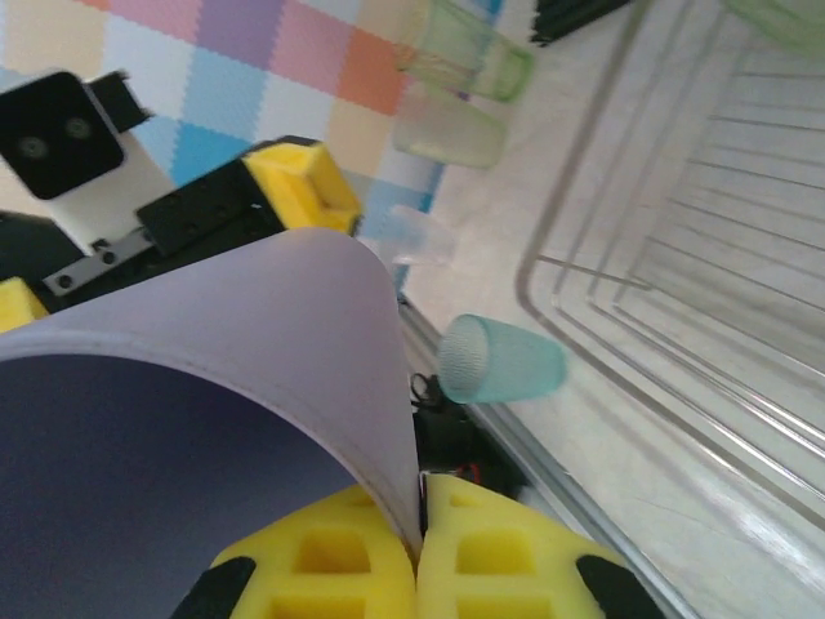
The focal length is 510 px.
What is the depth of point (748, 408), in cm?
32.2
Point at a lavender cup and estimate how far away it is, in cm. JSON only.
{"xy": [232, 335], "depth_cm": 7.0}
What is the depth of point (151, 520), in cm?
12.1
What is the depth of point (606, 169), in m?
0.453
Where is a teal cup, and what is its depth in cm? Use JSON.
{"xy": [503, 357], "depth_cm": 41.0}
